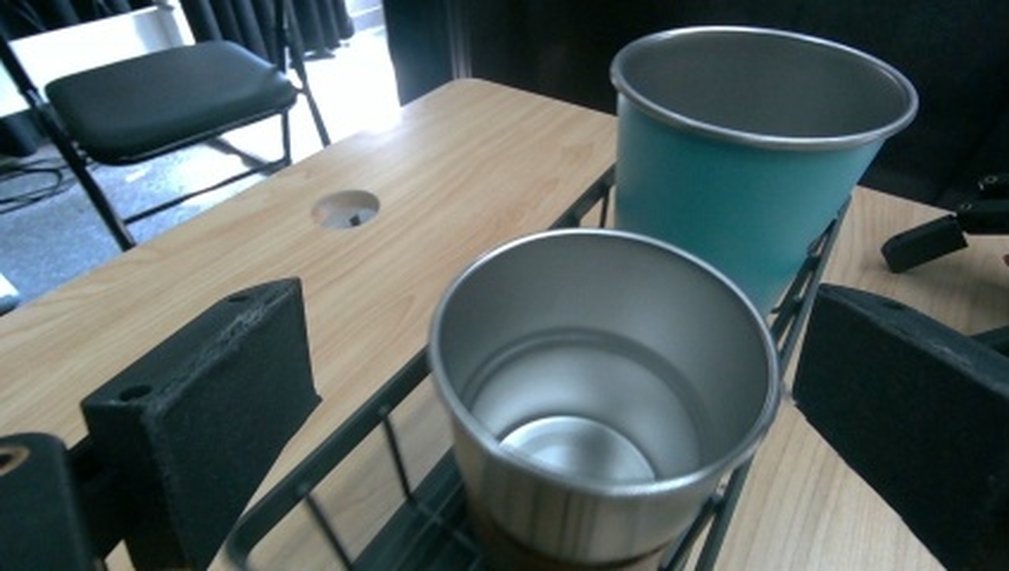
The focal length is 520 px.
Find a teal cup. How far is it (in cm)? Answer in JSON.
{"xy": [762, 113], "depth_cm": 18.8}
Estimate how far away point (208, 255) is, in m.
0.345
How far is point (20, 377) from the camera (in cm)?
27.4
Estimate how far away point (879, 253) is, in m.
0.339
